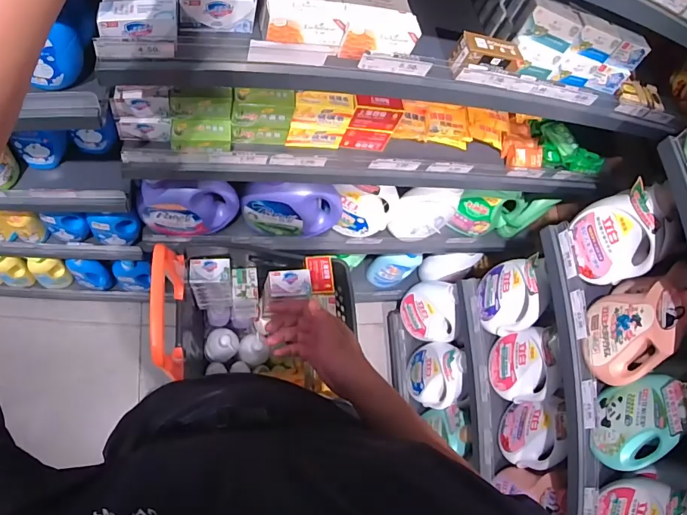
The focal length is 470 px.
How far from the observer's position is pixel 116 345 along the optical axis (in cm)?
142.6

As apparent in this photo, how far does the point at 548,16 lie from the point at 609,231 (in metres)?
0.456

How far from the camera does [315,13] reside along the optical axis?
0.517 meters

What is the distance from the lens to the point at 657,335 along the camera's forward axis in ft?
2.426

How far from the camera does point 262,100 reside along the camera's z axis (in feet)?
2.294

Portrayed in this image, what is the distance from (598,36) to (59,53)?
827 mm

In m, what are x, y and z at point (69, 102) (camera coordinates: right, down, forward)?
(-0.385, -0.220, 0.554)

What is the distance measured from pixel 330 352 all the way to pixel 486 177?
58.1 centimetres

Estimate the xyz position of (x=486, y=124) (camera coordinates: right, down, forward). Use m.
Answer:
(0.312, -0.267, 0.928)

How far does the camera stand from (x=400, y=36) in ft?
1.816

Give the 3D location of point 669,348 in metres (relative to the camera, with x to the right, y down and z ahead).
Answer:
(0.639, 0.189, 0.721)

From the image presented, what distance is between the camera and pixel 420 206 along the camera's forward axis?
114.6 centimetres

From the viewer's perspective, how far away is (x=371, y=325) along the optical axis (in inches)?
75.57

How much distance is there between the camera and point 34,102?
0.546 meters

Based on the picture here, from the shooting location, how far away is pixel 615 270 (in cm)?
86.3
